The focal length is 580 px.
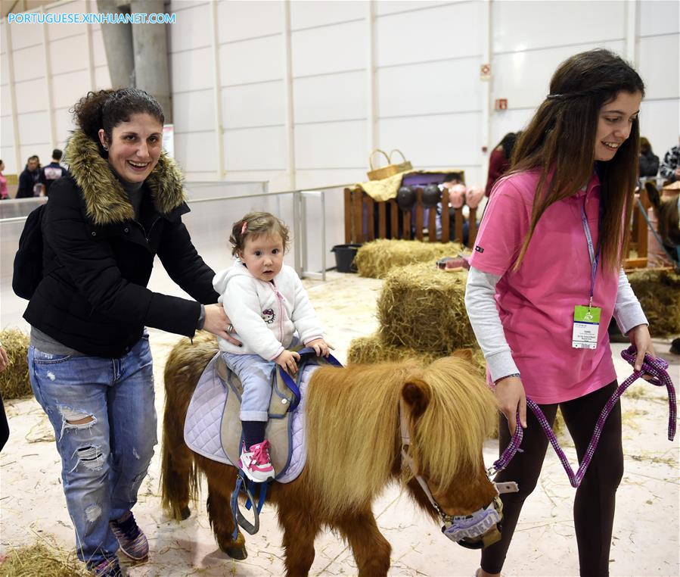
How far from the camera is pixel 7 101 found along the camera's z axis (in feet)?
50.9

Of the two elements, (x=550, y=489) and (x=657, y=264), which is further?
(x=657, y=264)

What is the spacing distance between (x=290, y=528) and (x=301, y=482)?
14cm

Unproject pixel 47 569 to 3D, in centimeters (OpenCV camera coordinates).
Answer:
(-86, 83, 170)

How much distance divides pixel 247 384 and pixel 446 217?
5.89 meters

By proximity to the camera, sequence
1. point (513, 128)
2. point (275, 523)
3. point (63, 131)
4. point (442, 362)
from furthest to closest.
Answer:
point (63, 131)
point (513, 128)
point (275, 523)
point (442, 362)

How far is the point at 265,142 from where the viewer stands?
10805 millimetres

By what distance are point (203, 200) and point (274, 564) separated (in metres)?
3.83

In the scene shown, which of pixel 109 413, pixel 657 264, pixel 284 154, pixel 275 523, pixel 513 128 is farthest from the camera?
pixel 284 154

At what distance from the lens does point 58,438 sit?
5.60 ft

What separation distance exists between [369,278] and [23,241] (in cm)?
554

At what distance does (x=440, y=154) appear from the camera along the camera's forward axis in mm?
8781

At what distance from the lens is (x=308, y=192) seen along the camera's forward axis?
6.87m

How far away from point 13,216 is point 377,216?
4.35m

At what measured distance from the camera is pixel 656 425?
3.07 m

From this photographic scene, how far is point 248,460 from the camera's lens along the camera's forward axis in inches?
60.0

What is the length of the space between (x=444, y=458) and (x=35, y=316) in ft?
3.92

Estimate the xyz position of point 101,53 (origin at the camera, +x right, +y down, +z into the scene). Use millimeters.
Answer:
(-5301, -5225, 12859)

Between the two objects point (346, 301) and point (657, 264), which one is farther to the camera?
point (346, 301)

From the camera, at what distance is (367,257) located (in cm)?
707

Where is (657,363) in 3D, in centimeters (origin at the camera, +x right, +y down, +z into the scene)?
(85, 20, 154)

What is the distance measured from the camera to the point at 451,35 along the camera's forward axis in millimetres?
8383

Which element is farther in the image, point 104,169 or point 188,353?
point 188,353
